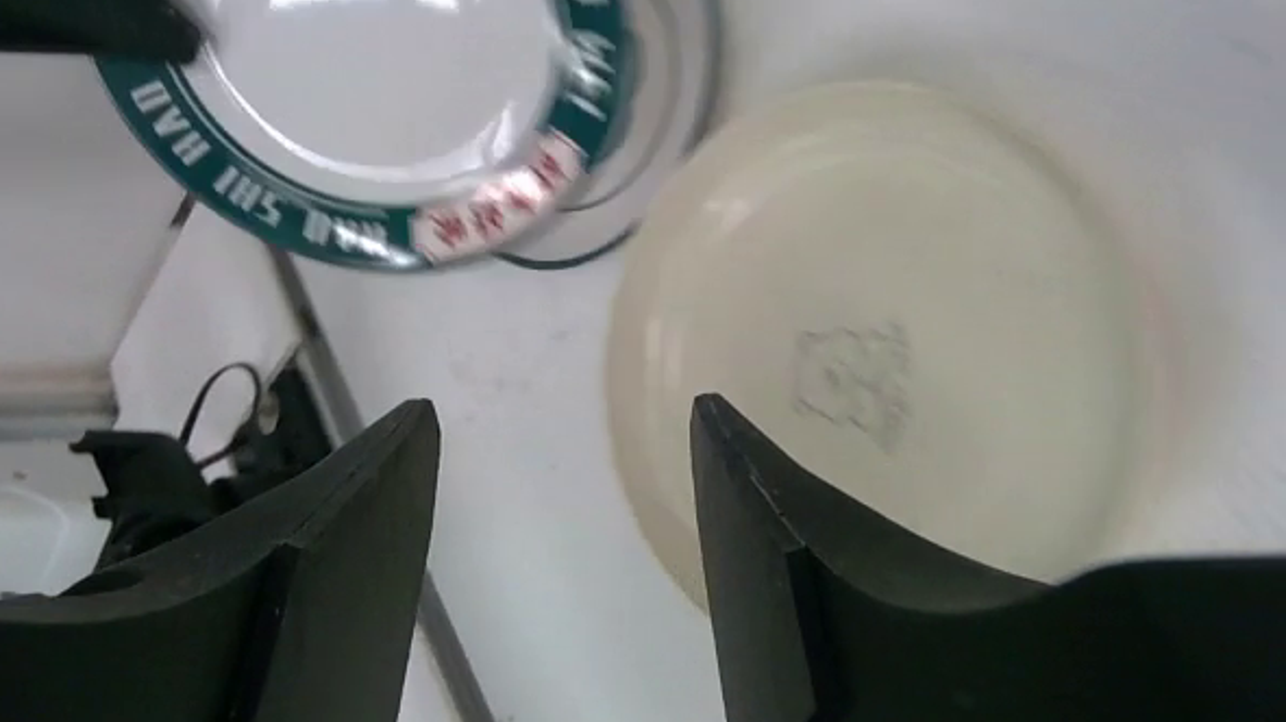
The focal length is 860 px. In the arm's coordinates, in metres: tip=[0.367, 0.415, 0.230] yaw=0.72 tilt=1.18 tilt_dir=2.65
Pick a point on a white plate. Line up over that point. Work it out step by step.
White plate: pixel (867, 264)
Going straight down, the gripper lands at: (929, 428)
Offset right in the image ≈ -0.016 m
Offset up in the image ≈ 0.057 m
Image right, in the arm's axes = (cos(yaw), sin(yaw)) = (cos(0.72), sin(0.72)) = (0.752, 0.659)
Image up, in the arm's axes = (-sin(yaw), cos(yaw)) = (-0.659, 0.752)
Move = offset right × image right + offset up × image up = -0.016 × (0.752, 0.659) + 0.057 × (-0.659, 0.752) = (-0.050, 0.032) m
Goal = tip + move = (0.367, 0.415) + (-0.050, 0.032) = (0.317, 0.447) m
Length of the move = √((-0.050)² + 0.032²) = 0.059 m
Already lined up (within 0.02 m)? 0.059 ≥ 0.02, so no
